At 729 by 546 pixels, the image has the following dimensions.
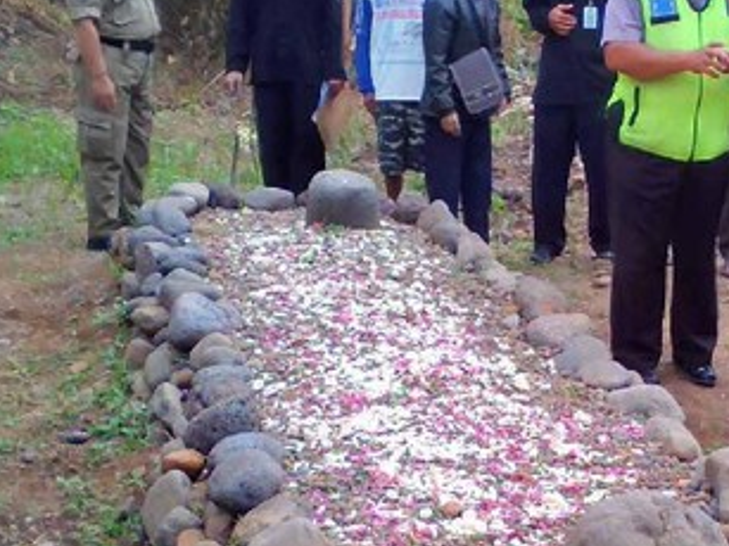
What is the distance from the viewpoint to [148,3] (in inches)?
272

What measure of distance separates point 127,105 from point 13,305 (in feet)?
3.43

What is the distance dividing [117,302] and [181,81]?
24.2 ft

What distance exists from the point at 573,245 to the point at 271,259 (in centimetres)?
204

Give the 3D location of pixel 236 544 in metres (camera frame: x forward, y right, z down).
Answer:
(3.72, -0.31, 0.67)

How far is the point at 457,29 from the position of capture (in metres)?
6.49

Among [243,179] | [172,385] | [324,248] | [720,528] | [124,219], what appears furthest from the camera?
[243,179]

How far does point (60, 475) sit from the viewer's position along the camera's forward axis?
16.1 ft

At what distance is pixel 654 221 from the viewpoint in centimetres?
513

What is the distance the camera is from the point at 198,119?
12003mm

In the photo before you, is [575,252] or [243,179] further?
[243,179]

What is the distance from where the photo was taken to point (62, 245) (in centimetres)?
753

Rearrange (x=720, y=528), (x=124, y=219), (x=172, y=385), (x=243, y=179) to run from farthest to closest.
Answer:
(x=243, y=179) > (x=124, y=219) > (x=172, y=385) > (x=720, y=528)

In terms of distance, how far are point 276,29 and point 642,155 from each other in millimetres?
2428

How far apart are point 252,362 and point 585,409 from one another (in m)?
1.12

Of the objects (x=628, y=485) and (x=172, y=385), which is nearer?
(x=628, y=485)

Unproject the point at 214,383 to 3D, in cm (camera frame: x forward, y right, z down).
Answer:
(470, -46, 34)

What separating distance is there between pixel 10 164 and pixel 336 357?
197 inches

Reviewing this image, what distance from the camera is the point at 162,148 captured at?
34.5ft

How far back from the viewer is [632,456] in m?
4.18

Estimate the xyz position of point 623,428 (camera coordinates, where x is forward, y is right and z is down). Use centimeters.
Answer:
(437, 77, 46)

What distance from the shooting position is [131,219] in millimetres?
7274

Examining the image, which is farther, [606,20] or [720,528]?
[606,20]
